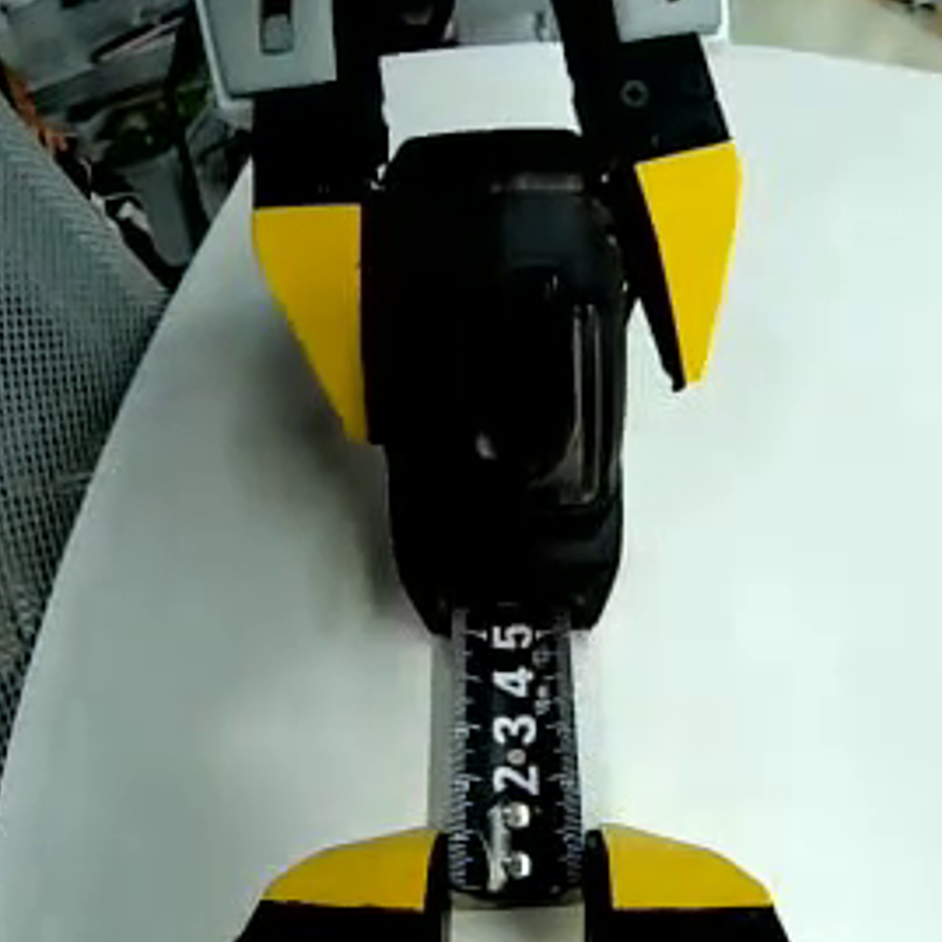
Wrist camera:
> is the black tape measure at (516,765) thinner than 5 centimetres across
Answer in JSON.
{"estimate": true}
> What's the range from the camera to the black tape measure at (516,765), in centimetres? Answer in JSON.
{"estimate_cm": 12}
